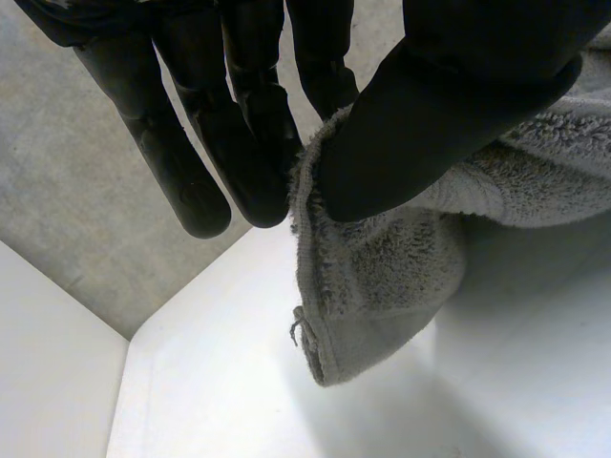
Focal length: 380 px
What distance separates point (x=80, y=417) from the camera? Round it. 44 centimeters
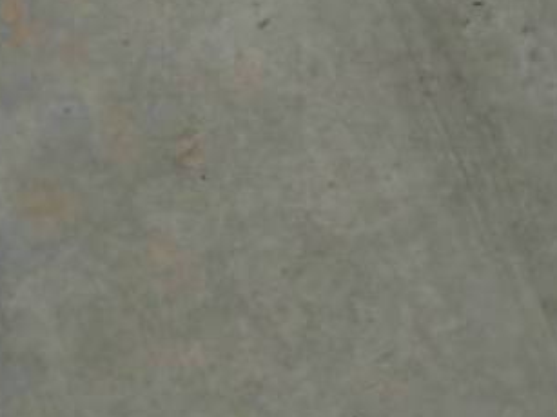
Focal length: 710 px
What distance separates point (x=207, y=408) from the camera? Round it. 70 centimeters
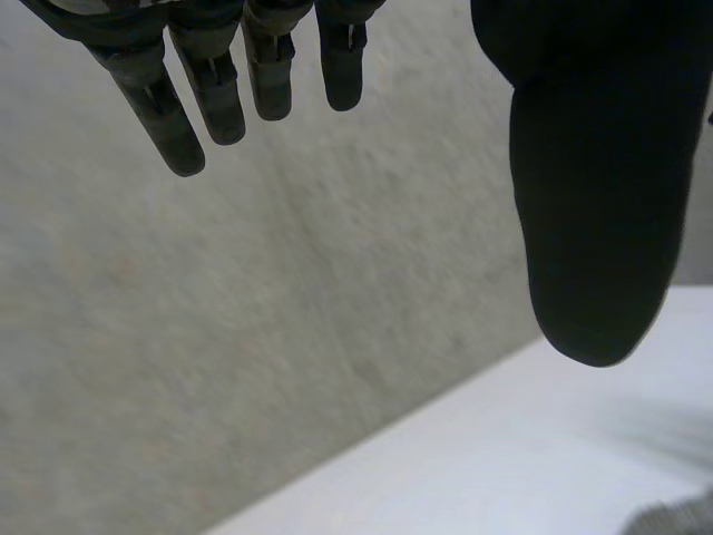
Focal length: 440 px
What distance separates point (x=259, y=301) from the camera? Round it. 68 centimeters
